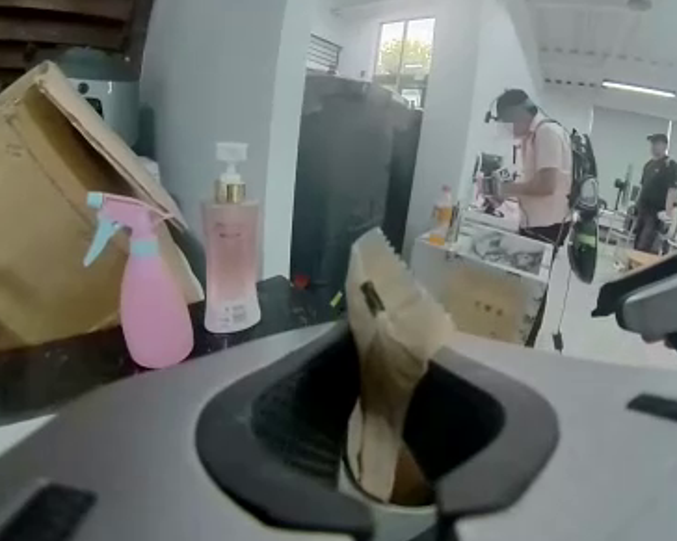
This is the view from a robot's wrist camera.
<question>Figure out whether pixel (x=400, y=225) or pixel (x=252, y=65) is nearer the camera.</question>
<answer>pixel (x=252, y=65)</answer>
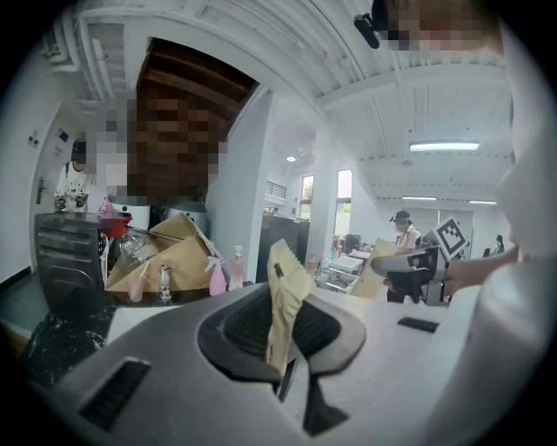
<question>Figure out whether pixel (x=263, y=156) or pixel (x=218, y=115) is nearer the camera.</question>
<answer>pixel (x=263, y=156)</answer>
